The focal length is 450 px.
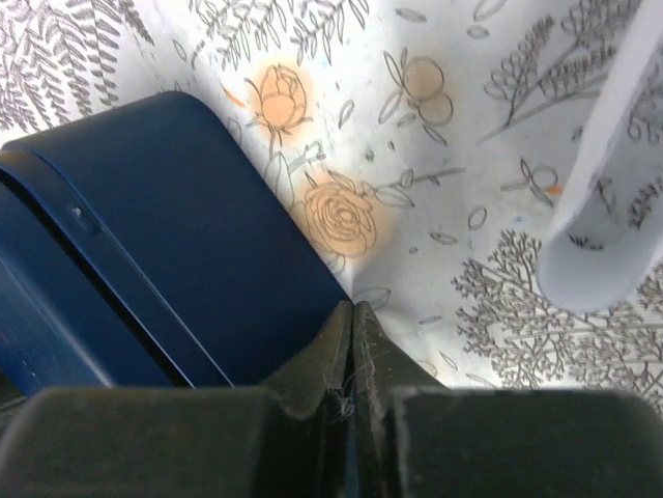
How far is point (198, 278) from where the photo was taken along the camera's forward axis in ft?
0.409

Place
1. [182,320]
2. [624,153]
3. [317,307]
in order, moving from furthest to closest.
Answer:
[317,307]
[182,320]
[624,153]

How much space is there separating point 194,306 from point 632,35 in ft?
0.379

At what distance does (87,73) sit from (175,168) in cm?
7.7

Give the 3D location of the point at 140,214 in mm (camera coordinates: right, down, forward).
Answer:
(-50, -9, 121)

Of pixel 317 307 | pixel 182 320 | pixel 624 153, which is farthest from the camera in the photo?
pixel 317 307

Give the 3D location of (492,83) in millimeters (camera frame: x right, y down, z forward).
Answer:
(36, -37, 97)

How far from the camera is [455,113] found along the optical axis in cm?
10.6

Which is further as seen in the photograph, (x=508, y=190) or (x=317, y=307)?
(x=317, y=307)

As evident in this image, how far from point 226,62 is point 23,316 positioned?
0.090 metres

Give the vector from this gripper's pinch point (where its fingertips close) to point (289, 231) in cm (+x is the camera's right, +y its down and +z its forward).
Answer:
(-2.1, -2.6, 0.1)

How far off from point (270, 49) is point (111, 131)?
50 millimetres

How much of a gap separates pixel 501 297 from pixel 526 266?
0.013 m

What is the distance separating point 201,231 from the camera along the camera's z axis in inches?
5.11

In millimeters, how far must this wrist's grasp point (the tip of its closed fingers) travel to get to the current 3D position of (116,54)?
121

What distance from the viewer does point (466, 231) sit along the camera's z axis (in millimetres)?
120

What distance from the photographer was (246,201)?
14.3 centimetres

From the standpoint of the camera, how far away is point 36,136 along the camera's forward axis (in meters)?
0.119

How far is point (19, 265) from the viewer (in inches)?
4.17

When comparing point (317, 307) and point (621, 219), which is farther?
point (317, 307)

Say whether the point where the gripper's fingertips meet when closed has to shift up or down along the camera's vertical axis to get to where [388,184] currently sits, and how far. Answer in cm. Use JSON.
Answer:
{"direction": "up", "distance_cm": 3.8}

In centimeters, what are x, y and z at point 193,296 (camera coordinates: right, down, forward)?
(-3.7, 1.3, 12.2)

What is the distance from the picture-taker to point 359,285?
0.503 ft

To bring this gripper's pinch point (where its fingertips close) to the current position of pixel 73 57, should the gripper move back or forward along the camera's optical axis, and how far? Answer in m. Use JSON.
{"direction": "forward", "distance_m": 0.025}

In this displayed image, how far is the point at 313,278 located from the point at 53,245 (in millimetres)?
73

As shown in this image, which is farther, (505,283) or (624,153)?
(505,283)

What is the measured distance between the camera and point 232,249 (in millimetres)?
135
